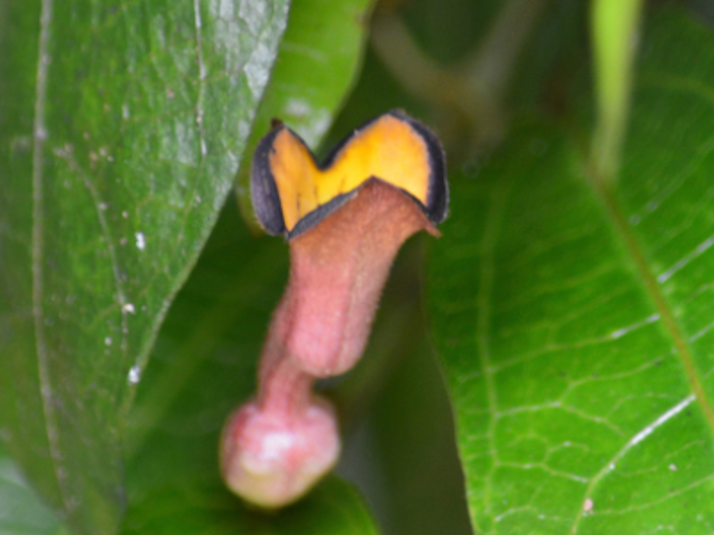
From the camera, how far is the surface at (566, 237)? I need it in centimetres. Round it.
17 centimetres

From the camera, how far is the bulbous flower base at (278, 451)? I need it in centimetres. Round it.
16 centimetres

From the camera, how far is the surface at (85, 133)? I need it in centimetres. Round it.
15 centimetres

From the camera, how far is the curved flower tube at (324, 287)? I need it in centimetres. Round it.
15 centimetres

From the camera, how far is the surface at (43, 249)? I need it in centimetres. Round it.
15 centimetres

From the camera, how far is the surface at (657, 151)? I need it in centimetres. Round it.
17 centimetres

